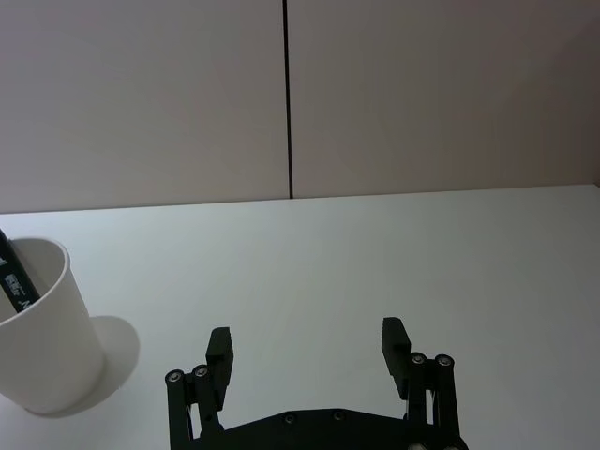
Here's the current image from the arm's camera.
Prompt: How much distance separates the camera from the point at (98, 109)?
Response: about 39.9 cm

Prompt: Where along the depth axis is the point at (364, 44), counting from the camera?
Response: about 36.8 cm

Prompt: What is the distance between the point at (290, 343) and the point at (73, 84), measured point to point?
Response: about 34.3 cm

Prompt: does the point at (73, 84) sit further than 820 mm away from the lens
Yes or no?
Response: no

